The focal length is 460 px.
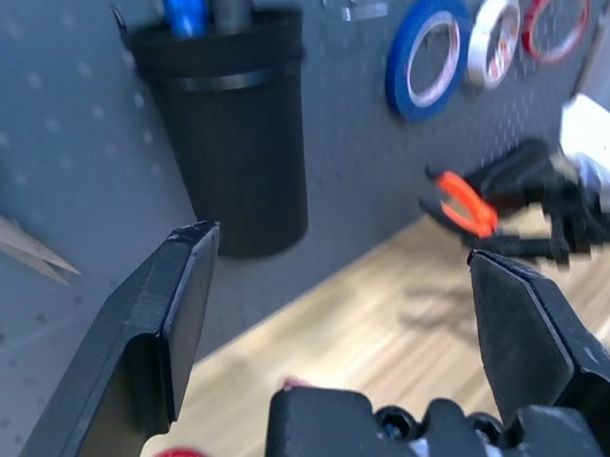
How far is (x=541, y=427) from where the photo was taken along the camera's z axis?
64 millimetres

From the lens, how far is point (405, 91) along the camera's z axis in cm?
41.1

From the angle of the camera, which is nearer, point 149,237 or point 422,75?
point 149,237

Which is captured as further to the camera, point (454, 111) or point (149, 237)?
point (454, 111)

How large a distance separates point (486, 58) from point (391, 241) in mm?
236

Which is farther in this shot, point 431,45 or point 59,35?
point 431,45

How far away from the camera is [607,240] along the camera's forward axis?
32.9 cm

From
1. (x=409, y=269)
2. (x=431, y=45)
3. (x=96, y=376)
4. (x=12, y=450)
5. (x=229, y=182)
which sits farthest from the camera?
(x=409, y=269)

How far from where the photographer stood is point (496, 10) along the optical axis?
17.34 inches

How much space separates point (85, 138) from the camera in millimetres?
264

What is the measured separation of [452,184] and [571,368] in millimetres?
346

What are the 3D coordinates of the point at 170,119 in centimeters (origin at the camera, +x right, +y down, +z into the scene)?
(-6.3, -5.1, 21.5)

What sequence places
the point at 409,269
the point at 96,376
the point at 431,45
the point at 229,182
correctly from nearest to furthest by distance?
the point at 96,376 < the point at 229,182 < the point at 431,45 < the point at 409,269

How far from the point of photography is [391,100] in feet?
1.353

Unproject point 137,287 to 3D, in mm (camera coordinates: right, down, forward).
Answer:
(-34, 12, 92)

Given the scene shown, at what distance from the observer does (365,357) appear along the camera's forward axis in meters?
0.447

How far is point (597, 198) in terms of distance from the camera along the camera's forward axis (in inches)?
12.66

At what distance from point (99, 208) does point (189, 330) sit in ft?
0.703

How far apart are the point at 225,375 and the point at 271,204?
0.877 ft

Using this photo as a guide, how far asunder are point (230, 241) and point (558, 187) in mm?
268

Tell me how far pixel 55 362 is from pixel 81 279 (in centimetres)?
6.3

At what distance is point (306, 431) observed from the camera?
0.199ft

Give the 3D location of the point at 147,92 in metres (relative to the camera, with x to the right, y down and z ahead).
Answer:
(-0.094, -0.081, 0.275)
